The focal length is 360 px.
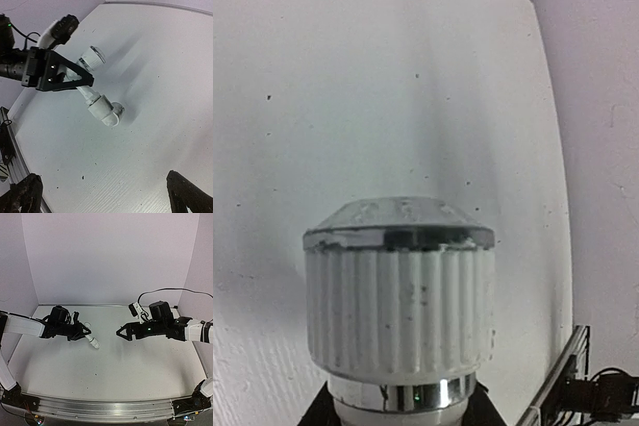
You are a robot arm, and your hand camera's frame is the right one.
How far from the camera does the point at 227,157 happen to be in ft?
0.541

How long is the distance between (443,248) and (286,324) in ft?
0.535

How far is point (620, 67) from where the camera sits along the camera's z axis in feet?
1.940

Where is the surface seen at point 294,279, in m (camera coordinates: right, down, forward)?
(-0.076, 0.040, 0.195)

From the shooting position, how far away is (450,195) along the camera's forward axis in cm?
33.2

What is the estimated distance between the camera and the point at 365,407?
0.204ft

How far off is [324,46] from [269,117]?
7.2cm

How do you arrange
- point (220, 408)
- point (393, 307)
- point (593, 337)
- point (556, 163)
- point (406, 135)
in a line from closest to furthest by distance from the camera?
point (393, 307), point (220, 408), point (406, 135), point (556, 163), point (593, 337)

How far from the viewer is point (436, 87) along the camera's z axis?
12.90 inches

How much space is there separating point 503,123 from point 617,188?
0.342 meters

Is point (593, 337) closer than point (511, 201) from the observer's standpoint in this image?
No

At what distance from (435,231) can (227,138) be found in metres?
0.155

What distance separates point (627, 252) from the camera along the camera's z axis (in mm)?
637

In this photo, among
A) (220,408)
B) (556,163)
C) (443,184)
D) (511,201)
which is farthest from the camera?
(556,163)

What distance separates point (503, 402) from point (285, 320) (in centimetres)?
34.4

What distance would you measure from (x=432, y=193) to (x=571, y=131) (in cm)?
48.6

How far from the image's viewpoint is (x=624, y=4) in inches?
21.98

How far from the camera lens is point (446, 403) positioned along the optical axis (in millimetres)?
64

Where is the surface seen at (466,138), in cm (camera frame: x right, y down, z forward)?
(4.3, -7.9, 36.6)

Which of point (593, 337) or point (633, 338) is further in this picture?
point (593, 337)

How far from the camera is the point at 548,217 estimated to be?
57.6cm

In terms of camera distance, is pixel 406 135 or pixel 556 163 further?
pixel 556 163

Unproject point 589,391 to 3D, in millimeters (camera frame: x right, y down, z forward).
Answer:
(291, 316, 531)
